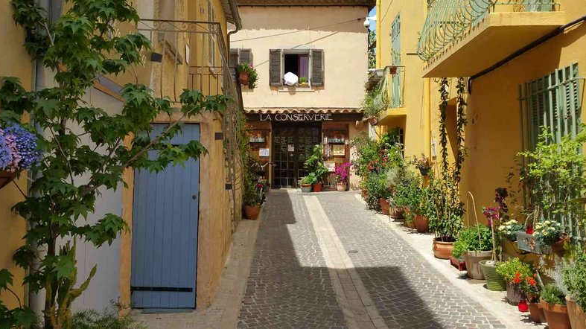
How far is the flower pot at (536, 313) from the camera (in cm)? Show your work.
Opposite edges: (536, 303), (536, 322)
Real size ≈ 20.5 cm
Size in pixels = 322 - 303 = 19 px
Focal length ≈ 480 px
Depth = focal length × real size / size in pixels = 480 × 20.5 / 19 = 517.9 cm
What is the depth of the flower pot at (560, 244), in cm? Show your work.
Opposite edges: (553, 251), (569, 236)
Real size ≈ 22.9 cm
Size in pixels = √((569 - 553)² + (251 - 236)²) = 22 px
Depth = focal length × real size / size in pixels = 480 × 22.9 / 22 = 499.6 cm
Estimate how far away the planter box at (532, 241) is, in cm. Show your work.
Opposite edges: (516, 239), (550, 248)
Real size ≈ 37.2 cm
Size in pixels = √((550 - 516)² + (248 - 239)²) = 35 px
Depth = focal length × real size / size in pixels = 480 × 37.2 / 35 = 510.2 cm
